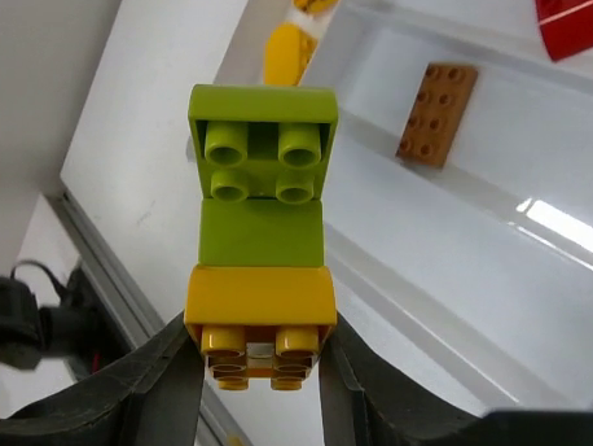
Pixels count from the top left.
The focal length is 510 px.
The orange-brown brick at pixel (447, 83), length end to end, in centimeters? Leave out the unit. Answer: 6.2
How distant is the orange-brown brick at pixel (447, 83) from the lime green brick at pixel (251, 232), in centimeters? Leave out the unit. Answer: 23.7
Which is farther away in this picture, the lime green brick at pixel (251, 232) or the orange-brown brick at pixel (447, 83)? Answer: orange-brown brick
